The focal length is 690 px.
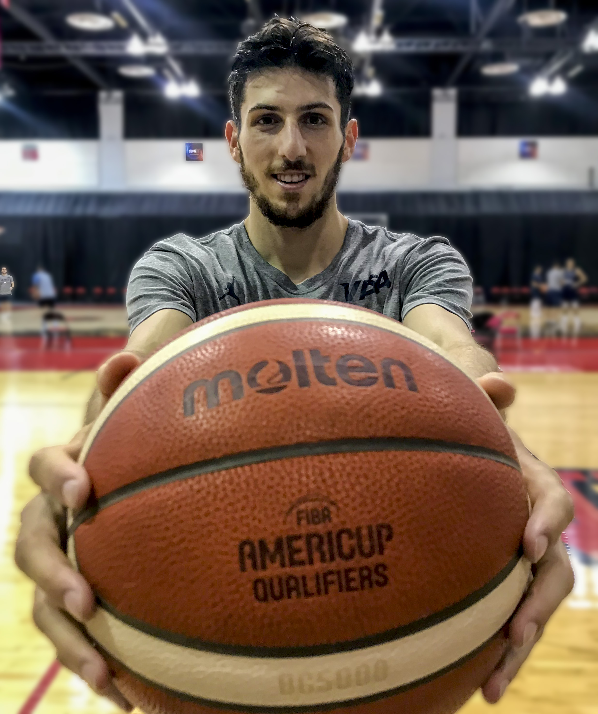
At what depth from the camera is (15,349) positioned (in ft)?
24.7

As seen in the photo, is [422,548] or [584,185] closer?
[422,548]

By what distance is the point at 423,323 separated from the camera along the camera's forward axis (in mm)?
1093

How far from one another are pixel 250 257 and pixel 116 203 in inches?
487

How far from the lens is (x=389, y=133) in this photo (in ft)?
41.7

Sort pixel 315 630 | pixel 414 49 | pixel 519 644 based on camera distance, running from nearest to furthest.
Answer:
pixel 315 630 → pixel 519 644 → pixel 414 49

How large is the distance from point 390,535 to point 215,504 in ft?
0.52

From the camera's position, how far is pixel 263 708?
2.12 feet

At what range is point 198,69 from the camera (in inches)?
485

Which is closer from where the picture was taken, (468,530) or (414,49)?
(468,530)

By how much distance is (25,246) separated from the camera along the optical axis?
1316 centimetres

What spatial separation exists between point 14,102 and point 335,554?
14.1m

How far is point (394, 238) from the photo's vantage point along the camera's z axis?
1.27m

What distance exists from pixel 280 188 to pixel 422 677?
29.4 inches

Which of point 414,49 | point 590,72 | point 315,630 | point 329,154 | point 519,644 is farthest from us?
point 590,72

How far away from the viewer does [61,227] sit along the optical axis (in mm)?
12891

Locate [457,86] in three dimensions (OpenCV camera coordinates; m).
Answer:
(2.87, -4.92, 12.55)

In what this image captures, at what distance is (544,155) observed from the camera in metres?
12.7

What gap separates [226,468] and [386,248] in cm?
68

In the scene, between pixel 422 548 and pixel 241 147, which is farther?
pixel 241 147

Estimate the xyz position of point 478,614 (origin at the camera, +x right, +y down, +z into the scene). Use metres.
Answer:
(0.18, 0.25, 0.68)

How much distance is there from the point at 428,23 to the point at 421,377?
11.3 m

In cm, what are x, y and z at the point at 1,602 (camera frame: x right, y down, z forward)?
(-84, 69, 194)
